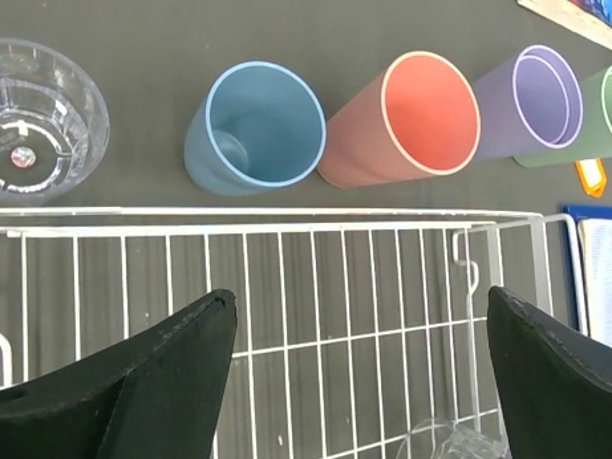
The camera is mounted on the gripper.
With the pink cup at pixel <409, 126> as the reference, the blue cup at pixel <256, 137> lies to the left in the picture.
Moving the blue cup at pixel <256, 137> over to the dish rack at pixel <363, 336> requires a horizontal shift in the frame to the right.
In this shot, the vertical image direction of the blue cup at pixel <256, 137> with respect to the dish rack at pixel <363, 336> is up.
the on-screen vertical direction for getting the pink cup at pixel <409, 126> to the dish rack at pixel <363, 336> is down
